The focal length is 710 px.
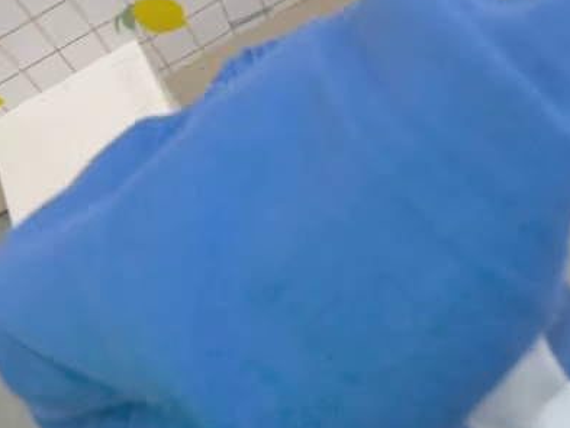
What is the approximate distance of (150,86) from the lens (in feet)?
2.738

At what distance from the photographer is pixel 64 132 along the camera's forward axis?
839 mm

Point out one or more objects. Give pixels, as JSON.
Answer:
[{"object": "bunched shorts", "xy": [311, 254]}]

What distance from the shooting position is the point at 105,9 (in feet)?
2.754

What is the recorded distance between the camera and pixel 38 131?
856 mm

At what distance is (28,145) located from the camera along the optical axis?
85.0 centimetres
